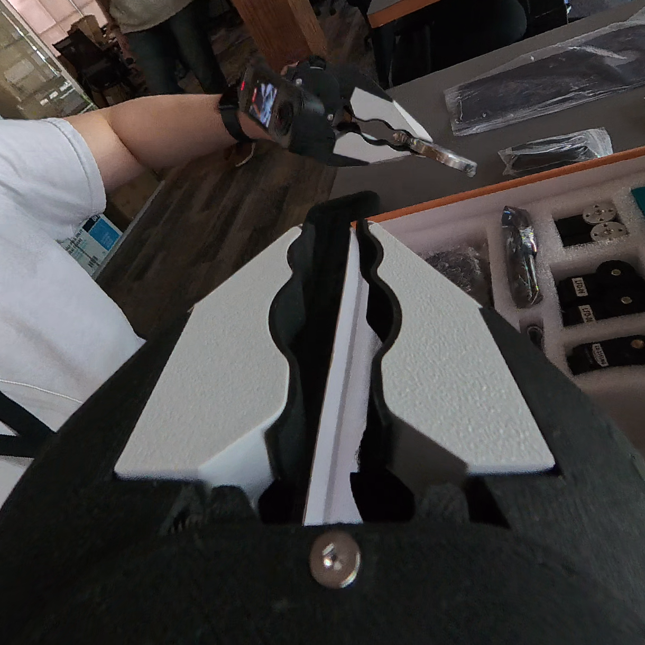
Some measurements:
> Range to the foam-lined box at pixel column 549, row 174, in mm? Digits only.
296
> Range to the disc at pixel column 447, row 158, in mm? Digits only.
408
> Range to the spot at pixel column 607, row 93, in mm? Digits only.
442
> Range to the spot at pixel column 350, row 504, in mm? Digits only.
246
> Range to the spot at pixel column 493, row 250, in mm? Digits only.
303
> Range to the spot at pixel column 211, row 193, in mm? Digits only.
2644
